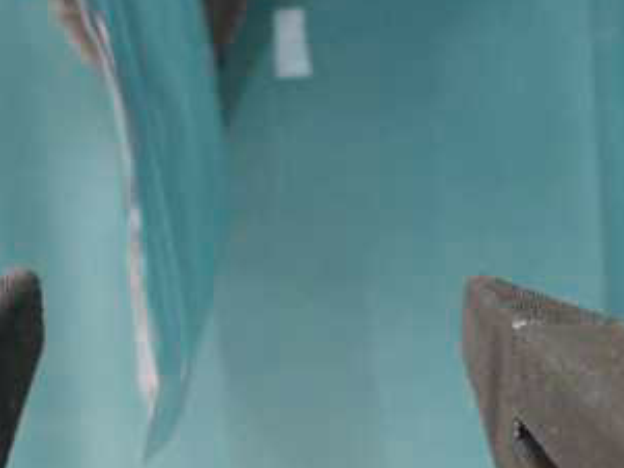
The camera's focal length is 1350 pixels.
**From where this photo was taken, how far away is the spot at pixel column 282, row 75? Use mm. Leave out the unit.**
367

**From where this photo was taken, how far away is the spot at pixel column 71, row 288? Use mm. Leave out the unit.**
367

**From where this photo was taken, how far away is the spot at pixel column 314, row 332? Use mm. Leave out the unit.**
377

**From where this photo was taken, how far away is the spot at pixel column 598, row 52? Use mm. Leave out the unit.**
378

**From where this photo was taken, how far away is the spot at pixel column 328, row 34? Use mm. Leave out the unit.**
367

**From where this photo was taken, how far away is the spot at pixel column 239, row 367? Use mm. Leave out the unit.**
376

